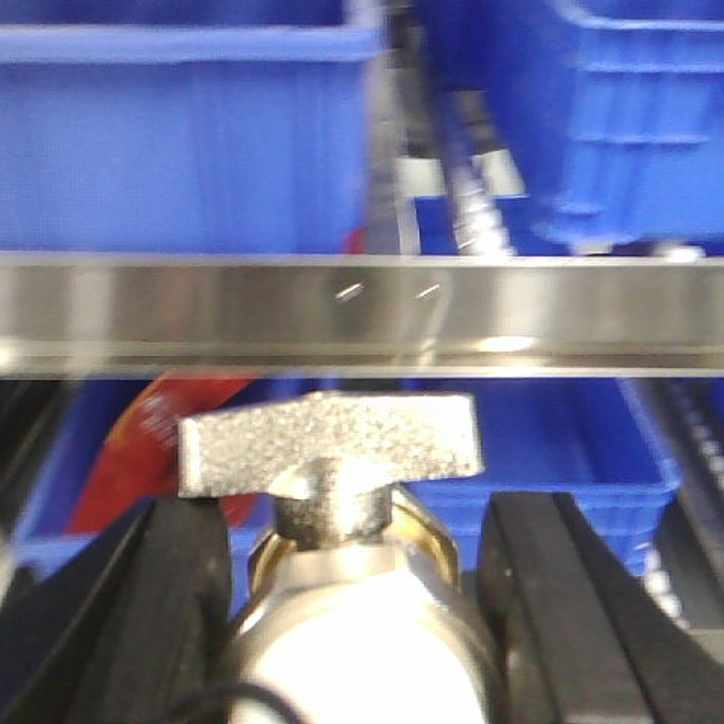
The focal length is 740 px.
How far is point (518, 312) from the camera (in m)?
0.533
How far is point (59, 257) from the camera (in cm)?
52.2
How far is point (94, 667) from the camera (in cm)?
8.3
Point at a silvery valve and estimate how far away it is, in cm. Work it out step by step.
Pixel: (331, 453)
Endpoints: (179, 490), (478, 448)
Size in pixels = √((478 − 179)² + (490 − 448)²) = 302 px
Physical size ≈ 4.7 cm
Depth = focal length × physical size ÷ size in pixels = 740 × 4.7 ÷ 302 = 11.5 cm
